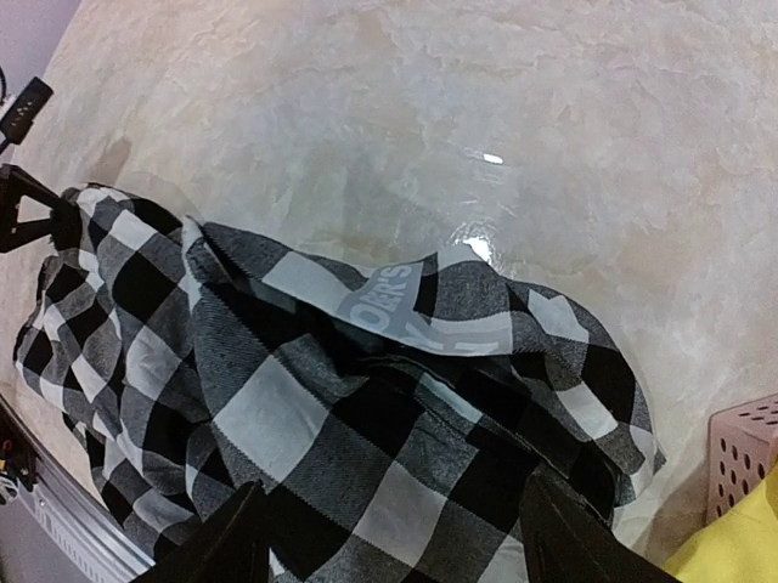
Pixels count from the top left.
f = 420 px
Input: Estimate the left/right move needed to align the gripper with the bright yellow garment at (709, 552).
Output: Right: 0.143 m
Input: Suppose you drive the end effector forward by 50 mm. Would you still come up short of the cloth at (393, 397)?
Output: Yes
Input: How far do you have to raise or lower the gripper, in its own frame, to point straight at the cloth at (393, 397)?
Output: Down: 0.043 m
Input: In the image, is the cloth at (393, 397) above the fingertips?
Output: Yes
